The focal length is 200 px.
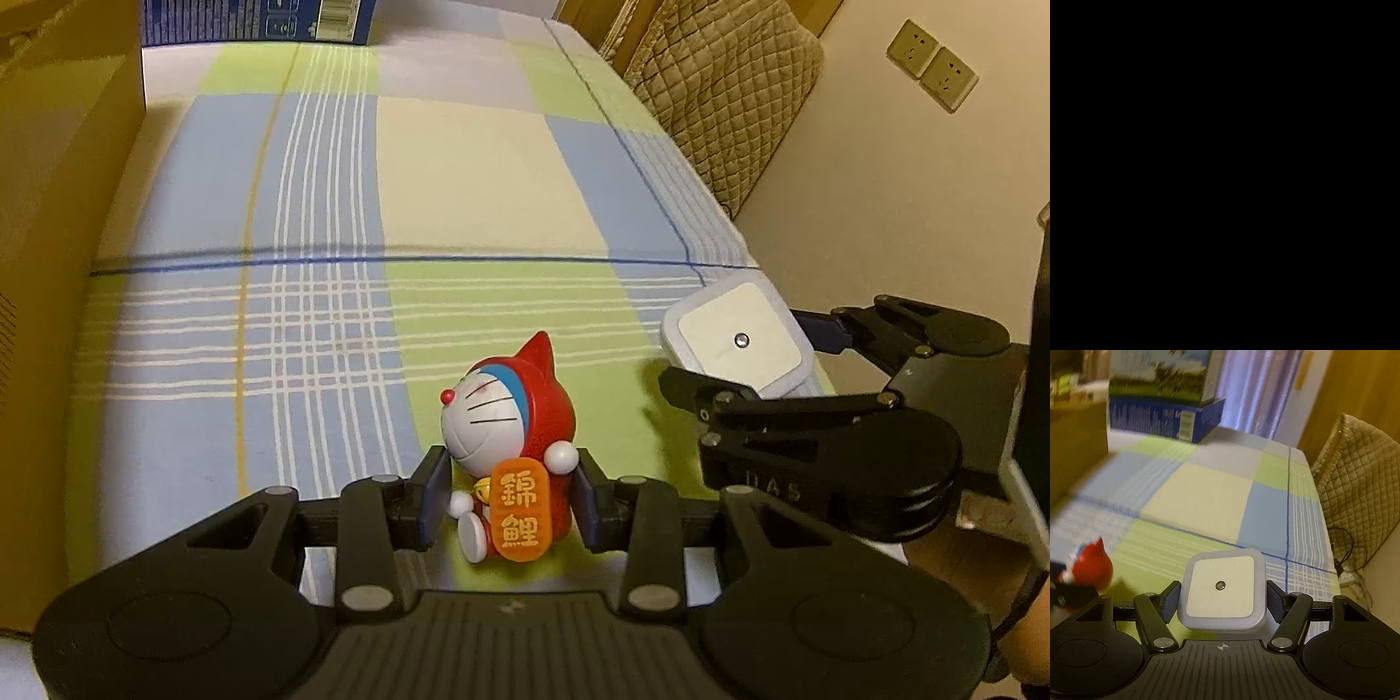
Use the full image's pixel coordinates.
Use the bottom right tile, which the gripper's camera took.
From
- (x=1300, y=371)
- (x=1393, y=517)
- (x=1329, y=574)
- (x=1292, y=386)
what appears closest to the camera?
(x=1329, y=574)

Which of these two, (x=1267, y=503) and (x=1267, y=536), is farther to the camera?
(x=1267, y=503)

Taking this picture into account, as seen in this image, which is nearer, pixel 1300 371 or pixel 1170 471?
pixel 1170 471

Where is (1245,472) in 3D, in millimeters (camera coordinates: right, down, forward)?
(42, -109, 410)

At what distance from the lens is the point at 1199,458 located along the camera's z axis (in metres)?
0.414

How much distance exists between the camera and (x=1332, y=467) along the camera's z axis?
53.8 centimetres

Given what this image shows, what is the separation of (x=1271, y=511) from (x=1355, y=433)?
0.402 meters

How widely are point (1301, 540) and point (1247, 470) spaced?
19.5 centimetres

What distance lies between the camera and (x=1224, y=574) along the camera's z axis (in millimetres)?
133

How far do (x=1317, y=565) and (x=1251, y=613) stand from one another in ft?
0.670

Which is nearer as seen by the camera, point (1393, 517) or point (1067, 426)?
point (1067, 426)

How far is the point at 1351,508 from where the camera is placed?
599 millimetres

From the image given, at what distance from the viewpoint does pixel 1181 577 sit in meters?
0.221

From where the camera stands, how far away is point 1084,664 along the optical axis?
3.4 cm

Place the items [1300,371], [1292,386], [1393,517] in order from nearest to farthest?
[1393,517], [1300,371], [1292,386]

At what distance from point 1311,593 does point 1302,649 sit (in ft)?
0.706

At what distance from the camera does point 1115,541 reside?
9.16 inches

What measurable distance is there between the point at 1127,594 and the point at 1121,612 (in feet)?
0.445

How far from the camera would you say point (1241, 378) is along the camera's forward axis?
106.8cm

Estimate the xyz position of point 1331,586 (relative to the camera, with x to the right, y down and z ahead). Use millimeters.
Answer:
(155, 86, 253)

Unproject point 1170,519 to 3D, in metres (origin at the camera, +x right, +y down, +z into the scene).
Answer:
(-0.077, -0.007, 0.278)

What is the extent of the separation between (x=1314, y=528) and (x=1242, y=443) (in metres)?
0.319

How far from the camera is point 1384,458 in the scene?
0.470m
